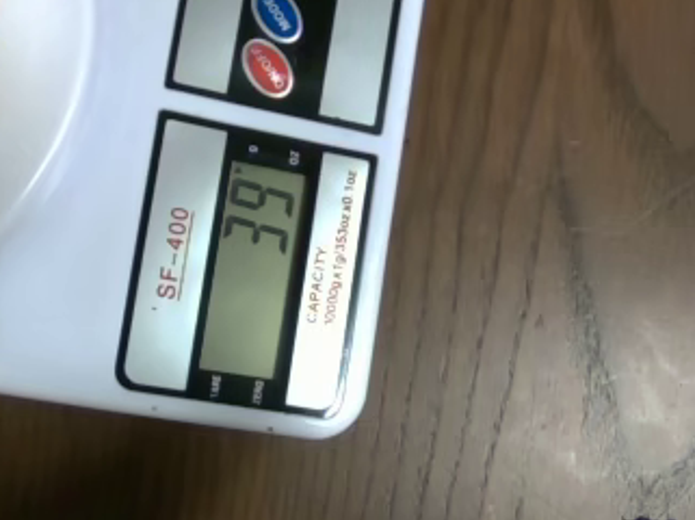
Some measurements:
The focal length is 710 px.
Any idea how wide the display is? around 1.9 centimeters
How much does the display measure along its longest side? around 5.1 centimeters
